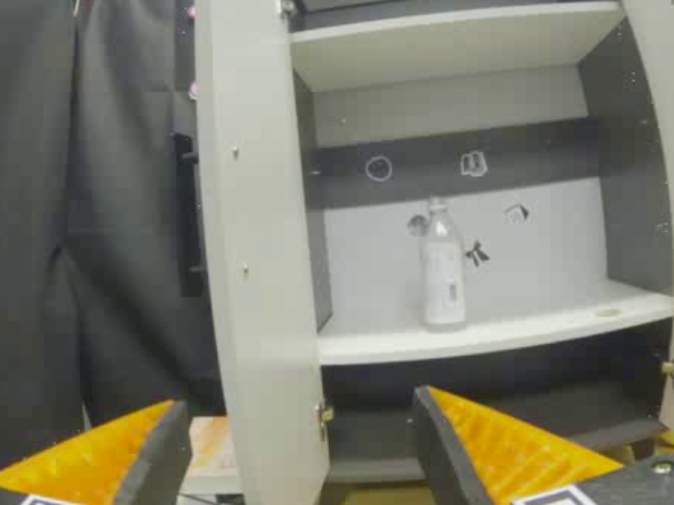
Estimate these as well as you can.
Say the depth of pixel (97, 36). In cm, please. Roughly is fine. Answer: 115 cm
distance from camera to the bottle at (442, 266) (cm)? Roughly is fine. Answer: 67 cm
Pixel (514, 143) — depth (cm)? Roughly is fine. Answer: 83 cm
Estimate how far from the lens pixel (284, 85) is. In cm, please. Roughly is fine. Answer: 53 cm
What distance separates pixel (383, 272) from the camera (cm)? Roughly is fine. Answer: 88 cm
